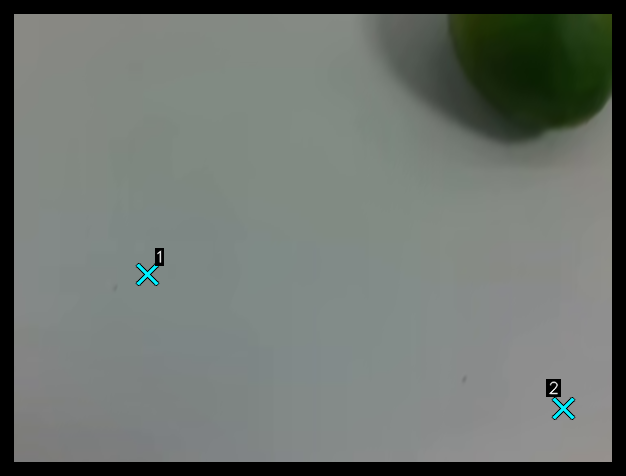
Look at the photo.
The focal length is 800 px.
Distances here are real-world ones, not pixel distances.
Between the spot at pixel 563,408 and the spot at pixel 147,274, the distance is 7 inches.
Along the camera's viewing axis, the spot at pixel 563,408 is 13 inches out.
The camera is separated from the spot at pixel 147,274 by 13 inches.
